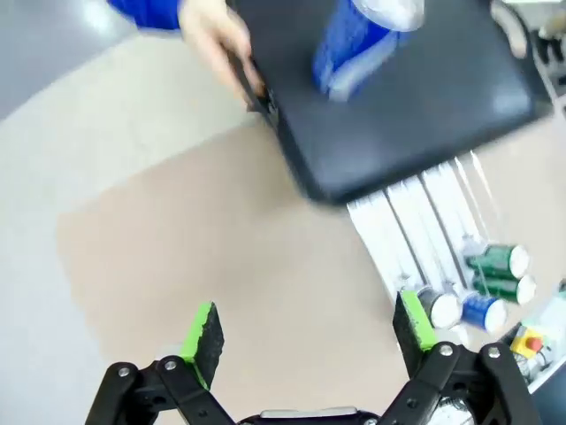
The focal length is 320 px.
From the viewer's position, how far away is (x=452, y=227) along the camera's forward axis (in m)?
0.52

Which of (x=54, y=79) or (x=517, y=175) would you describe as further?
(x=517, y=175)

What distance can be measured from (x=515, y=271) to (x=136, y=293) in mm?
596

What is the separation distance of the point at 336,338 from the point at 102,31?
0.75 meters

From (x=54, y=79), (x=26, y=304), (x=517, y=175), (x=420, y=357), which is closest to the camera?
(x=420, y=357)

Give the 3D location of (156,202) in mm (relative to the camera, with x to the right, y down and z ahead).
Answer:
(-204, -23, 494)

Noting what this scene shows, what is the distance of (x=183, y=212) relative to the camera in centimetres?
49.6

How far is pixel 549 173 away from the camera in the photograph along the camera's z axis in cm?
56.1

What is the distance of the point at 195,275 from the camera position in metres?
0.49

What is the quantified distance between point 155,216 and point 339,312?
33.8cm

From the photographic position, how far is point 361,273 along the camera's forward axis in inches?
20.10

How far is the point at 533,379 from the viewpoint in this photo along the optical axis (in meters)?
0.67

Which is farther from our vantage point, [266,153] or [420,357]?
[266,153]

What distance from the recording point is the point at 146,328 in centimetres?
47.8

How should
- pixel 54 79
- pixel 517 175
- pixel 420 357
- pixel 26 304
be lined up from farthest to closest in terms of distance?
pixel 517 175 → pixel 54 79 → pixel 26 304 → pixel 420 357

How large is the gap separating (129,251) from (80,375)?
0.896 ft

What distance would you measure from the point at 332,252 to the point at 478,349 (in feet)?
1.22

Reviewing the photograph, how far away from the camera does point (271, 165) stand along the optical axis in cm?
51.1

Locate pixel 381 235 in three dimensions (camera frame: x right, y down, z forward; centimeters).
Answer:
(16.3, 3.2, 50.9)

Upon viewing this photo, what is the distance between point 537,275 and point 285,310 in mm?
564

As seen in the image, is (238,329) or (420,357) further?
(238,329)

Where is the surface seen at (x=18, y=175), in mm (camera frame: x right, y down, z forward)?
(-522, -81, 475)

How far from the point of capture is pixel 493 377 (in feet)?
0.24
